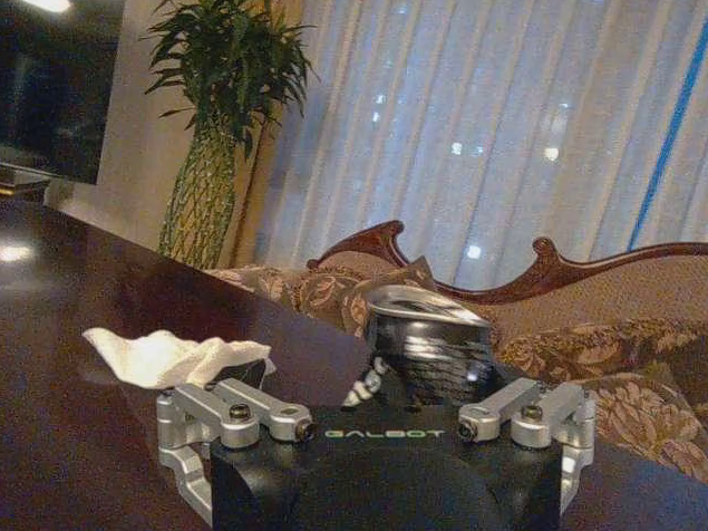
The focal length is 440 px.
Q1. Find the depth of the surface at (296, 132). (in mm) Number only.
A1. 2730

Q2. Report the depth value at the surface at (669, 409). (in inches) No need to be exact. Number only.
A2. 41

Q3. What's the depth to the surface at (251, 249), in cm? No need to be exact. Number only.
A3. 283

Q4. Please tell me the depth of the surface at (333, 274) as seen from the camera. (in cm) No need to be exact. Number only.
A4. 161

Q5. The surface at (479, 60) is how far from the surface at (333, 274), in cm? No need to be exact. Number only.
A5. 144

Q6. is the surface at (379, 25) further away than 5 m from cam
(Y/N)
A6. N

